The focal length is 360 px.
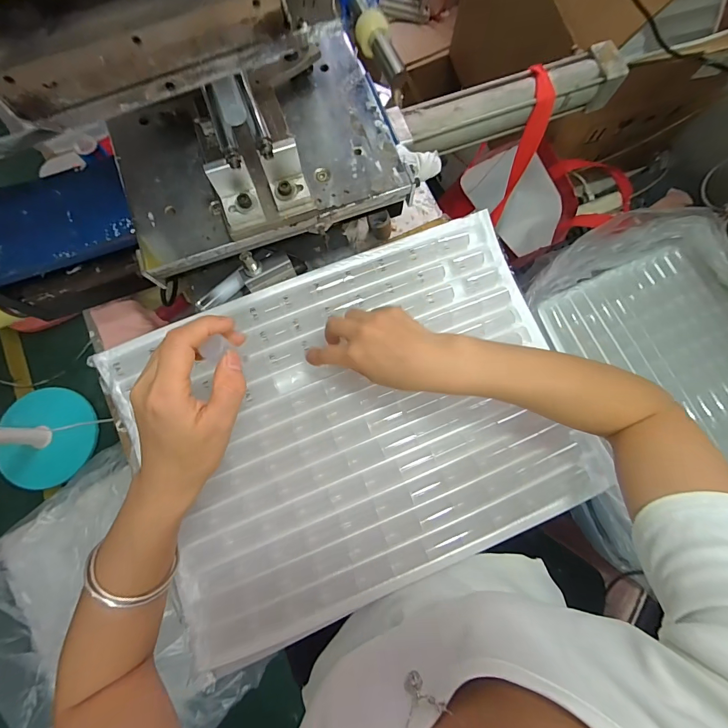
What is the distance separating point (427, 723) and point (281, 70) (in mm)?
493

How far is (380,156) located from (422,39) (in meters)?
0.955

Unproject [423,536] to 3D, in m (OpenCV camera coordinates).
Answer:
(0.061, 0.176, 0.370)

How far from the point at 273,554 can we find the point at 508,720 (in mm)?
249

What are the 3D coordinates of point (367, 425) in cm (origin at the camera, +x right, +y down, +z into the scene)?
(0.4, 6.7, 38.9)

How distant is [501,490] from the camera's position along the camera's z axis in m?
0.379

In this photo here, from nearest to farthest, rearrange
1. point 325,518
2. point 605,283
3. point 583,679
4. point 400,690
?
point 583,679 → point 400,690 → point 325,518 → point 605,283

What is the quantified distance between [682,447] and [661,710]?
6.68 inches

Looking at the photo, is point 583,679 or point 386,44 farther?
point 386,44

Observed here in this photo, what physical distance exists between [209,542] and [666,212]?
0.811m

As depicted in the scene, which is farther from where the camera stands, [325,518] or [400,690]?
[325,518]

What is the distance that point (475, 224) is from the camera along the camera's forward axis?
0.425 m

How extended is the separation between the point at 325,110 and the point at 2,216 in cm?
32.6

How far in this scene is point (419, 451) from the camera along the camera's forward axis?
382 millimetres

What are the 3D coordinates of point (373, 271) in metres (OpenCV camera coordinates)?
(0.011, -0.105, 0.410)

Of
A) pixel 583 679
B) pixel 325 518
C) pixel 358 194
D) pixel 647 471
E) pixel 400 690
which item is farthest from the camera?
pixel 325 518

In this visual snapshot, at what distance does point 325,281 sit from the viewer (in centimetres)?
40.5

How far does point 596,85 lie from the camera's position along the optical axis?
0.423 metres

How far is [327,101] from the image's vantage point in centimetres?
35.2

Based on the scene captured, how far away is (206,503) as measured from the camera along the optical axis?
0.369m

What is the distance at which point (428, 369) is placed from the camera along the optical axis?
0.298 meters

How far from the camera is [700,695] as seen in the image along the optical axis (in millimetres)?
153

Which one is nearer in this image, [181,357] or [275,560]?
[181,357]
